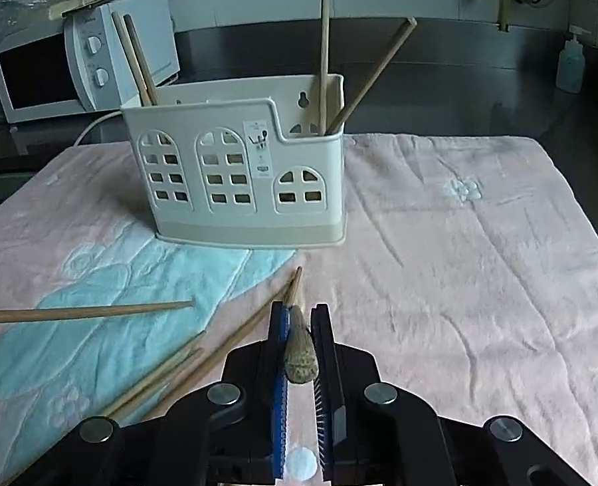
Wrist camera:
the microwave @ (76, 60) range from camera:
724 mm
point (567, 153) depth (from camera):
520 mm
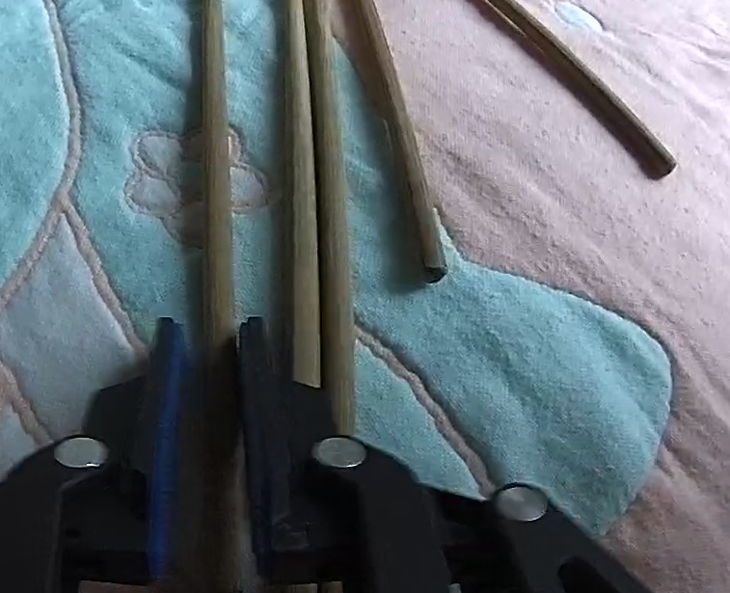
point (14, 220) range from camera:
134 mm
point (438, 243) depth (from camera):
145 mm
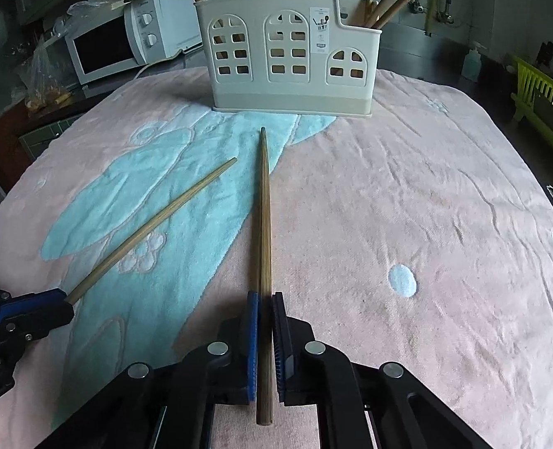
the holder @ (287, 54) range from camera:
219 mm
point (120, 138) depth (from camera):
264 mm
